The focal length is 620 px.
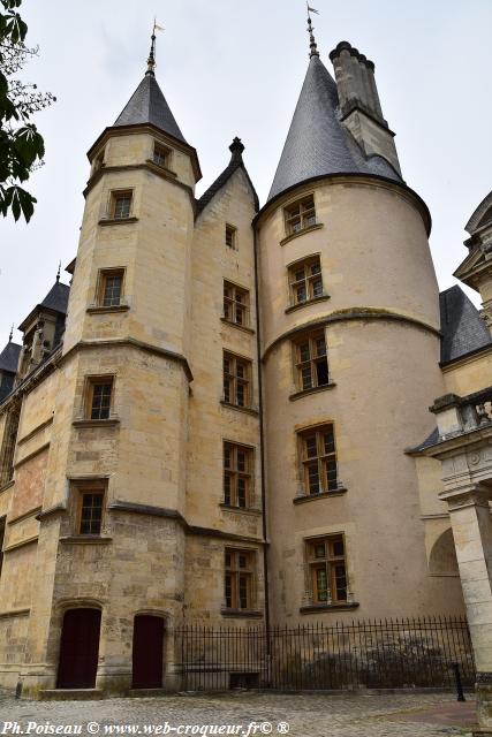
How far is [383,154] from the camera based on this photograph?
23.0 m

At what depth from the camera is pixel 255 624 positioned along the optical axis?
1587 cm

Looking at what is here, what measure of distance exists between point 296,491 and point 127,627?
5974 mm

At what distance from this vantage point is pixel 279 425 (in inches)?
711

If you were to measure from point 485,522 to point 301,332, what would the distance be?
9.89 m

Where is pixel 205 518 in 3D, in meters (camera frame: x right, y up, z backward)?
(-1.04, -3.89, -15.98)

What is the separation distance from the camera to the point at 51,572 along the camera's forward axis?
13023 mm

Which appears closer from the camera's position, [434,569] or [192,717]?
[192,717]

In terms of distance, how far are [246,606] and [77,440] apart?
631 centimetres

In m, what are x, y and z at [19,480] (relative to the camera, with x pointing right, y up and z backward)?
(-7.22, -3.57, -19.61)

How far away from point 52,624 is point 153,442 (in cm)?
445

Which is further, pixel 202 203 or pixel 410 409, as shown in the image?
pixel 202 203

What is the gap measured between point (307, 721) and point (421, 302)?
12803 mm

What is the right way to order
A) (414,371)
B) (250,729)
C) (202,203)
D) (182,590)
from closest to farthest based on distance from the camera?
(250,729)
(182,590)
(414,371)
(202,203)

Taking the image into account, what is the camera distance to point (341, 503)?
51.5 ft

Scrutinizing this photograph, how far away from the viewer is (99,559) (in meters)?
13.0

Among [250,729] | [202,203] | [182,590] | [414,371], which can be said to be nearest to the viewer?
[250,729]

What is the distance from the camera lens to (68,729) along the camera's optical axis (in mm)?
7910

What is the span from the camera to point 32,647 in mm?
12766

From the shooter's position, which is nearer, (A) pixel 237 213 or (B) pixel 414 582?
(B) pixel 414 582

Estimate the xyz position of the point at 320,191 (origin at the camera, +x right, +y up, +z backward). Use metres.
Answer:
(2.42, 5.72, -19.94)

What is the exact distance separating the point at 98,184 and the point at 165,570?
461 inches

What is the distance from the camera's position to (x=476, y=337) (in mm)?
17203
